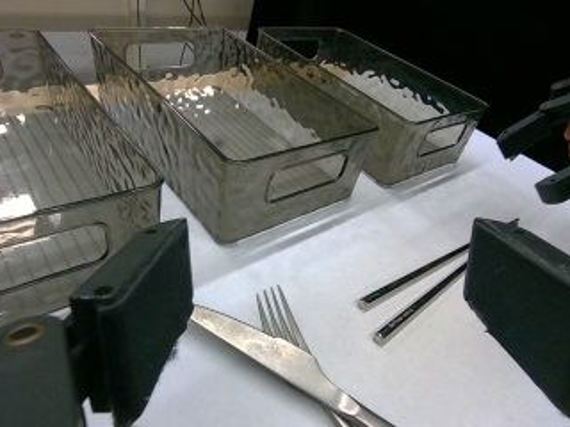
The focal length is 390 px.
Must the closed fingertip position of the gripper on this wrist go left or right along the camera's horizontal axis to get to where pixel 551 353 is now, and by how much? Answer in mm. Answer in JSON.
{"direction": "right", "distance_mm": 38}

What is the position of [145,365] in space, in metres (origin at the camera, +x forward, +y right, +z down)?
(0.069, -0.025, 0.027)

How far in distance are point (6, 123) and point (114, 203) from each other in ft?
0.782

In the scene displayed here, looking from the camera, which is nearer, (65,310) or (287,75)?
(65,310)

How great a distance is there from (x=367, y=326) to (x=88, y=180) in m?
0.247

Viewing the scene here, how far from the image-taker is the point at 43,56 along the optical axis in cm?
35.9

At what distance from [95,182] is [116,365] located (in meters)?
0.292

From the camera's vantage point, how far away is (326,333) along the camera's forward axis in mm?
252

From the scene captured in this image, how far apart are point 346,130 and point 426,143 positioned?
0.318 ft

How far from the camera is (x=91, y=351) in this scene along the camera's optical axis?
2.42 inches

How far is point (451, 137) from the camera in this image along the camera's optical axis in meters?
0.425

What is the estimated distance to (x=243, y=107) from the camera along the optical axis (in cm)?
47.5

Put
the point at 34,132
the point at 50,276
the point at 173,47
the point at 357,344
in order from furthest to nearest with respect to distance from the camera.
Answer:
1. the point at 173,47
2. the point at 34,132
3. the point at 357,344
4. the point at 50,276

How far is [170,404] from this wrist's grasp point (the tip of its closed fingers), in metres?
0.147

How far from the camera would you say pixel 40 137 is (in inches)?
13.87

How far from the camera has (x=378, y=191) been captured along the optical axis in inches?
15.48

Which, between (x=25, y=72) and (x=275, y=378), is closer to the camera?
(x=275, y=378)

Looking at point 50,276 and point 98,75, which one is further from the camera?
point 98,75

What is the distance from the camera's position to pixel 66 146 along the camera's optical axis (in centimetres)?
35.0

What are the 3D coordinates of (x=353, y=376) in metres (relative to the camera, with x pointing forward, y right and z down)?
(0.232, 0.042, 0.099)

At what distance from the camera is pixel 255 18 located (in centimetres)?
102.7

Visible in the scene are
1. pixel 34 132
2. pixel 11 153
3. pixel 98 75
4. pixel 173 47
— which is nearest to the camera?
pixel 11 153

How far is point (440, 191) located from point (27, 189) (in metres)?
0.386

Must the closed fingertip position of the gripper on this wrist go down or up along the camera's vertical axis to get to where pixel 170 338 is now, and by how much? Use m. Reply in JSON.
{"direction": "down", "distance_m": 0.019}

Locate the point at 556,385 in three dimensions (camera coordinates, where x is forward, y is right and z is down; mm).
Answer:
(72, 52, 33)

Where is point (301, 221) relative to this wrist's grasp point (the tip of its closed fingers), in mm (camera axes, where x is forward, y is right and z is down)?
(220, 1, -1)

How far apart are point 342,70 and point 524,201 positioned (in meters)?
0.320
